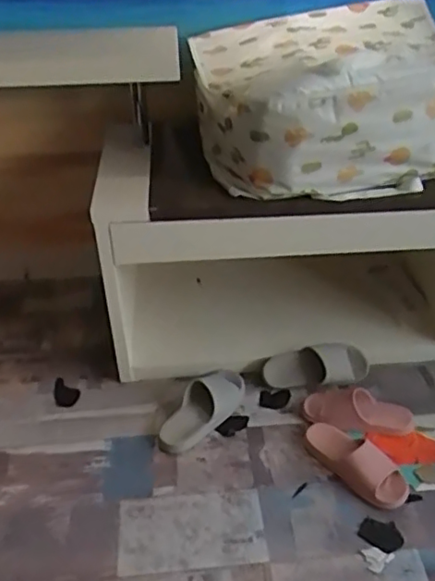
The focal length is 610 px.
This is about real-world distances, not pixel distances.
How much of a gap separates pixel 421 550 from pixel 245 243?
0.685m

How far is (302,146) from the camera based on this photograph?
110.2 cm

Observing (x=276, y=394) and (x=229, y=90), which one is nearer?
(x=229, y=90)

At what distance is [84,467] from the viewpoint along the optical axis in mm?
1263

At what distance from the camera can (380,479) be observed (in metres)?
1.190

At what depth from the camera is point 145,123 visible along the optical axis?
135.9 cm

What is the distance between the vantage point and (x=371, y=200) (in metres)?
1.276

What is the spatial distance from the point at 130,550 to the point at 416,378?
0.756 metres

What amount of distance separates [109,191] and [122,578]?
2.417 ft

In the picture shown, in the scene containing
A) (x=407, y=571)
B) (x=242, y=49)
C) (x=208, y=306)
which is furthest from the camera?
(x=208, y=306)

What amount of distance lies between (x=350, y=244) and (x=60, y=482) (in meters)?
0.782

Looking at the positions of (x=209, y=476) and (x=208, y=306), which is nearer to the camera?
(x=209, y=476)

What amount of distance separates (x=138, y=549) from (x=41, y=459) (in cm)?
30.2

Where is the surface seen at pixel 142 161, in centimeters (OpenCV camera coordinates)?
(-16.1, -27.9, 132.1)

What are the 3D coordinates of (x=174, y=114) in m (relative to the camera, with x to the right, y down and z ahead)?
(-0.094, -0.383, 1.327)

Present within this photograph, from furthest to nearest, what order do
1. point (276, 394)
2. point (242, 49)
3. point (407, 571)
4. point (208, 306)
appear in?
point (208, 306) → point (276, 394) → point (242, 49) → point (407, 571)

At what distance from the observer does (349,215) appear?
4.223ft

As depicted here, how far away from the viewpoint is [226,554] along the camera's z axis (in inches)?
43.40

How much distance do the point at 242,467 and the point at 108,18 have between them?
45.09 inches

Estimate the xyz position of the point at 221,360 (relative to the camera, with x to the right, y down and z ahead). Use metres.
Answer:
(0.010, 0.172, 1.497)

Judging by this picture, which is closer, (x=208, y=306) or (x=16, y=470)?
(x=16, y=470)

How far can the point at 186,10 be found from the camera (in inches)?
55.27

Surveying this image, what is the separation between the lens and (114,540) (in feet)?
3.712
